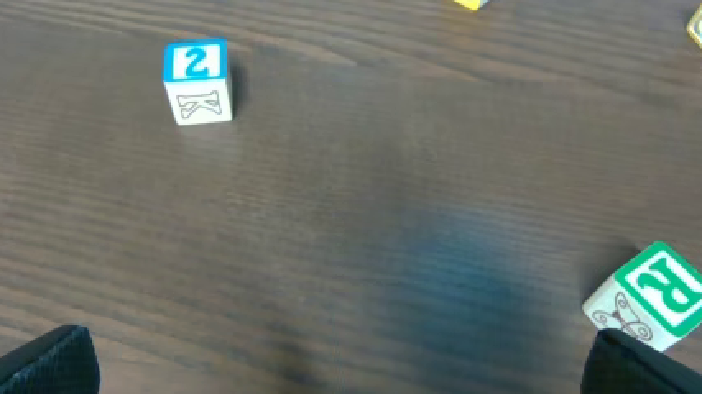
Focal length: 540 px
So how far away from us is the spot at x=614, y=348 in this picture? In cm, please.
8.9 centimeters

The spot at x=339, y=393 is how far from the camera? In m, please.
0.201 meters

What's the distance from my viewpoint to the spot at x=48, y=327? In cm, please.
20.9 centimeters

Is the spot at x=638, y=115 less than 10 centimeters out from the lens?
no

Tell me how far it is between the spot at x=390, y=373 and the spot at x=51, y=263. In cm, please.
14.8 centimeters

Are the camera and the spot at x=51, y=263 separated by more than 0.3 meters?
no

